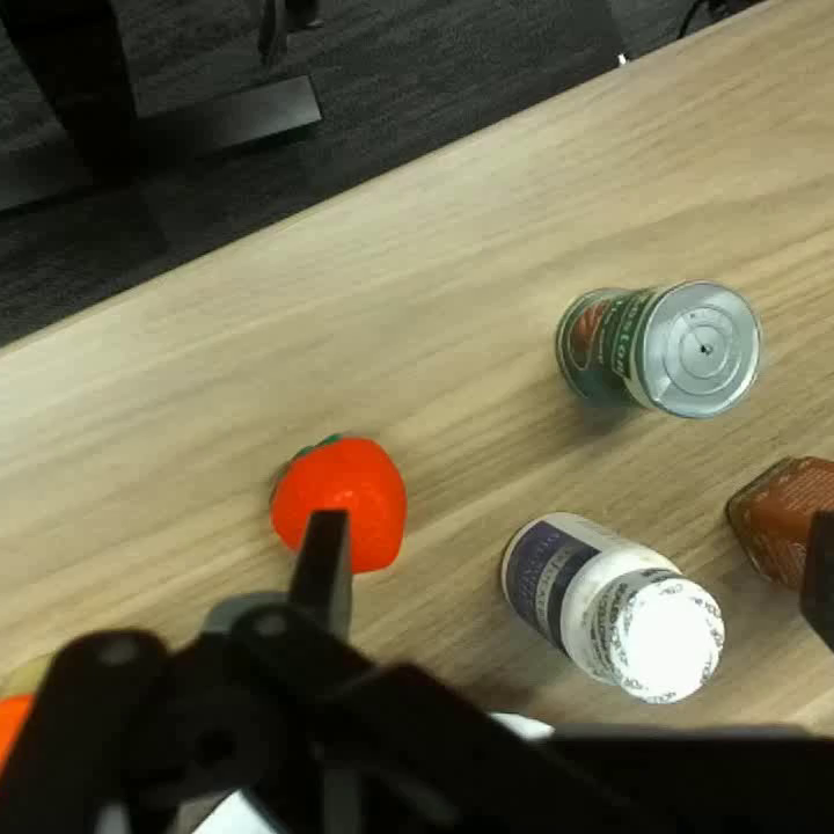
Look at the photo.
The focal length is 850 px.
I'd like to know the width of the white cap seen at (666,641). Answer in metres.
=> 0.036 metres
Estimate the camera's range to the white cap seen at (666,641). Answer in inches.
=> 10.1 inches
